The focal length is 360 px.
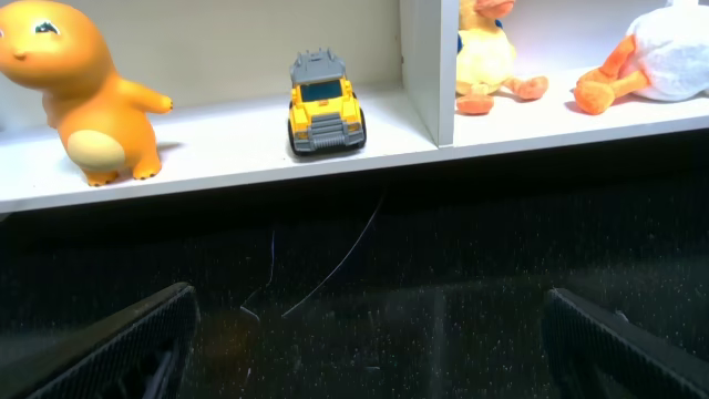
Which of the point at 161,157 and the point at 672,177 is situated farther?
the point at 672,177

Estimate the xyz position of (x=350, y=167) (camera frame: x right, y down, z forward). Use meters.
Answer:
(0.003, -0.027, 0.293)

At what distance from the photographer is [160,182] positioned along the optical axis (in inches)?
11.76

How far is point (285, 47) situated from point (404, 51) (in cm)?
14.2

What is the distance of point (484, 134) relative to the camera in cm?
28.8

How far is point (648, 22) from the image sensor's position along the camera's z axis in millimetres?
291

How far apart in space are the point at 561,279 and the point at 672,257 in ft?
0.325

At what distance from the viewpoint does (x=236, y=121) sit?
0.394m

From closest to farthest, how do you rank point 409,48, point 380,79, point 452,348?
point 452,348, point 409,48, point 380,79

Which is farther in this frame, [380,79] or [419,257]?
[380,79]

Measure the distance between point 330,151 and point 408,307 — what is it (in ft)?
0.463

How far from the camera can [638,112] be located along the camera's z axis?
29.0 cm

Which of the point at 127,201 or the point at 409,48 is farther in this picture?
the point at 127,201

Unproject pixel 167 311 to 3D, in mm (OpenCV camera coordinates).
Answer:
(-46, 29, 92)

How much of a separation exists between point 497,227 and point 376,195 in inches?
5.48

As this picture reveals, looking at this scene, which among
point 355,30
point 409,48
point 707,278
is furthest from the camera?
point 355,30

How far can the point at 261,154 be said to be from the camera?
31.7 centimetres

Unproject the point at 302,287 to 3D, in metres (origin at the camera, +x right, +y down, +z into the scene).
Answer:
(-0.039, 0.077, 0.318)

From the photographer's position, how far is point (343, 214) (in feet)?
1.322

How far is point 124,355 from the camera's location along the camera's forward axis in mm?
77

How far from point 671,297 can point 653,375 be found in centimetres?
28.8

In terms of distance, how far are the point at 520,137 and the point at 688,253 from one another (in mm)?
182

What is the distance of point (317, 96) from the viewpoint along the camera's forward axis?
11.51 inches
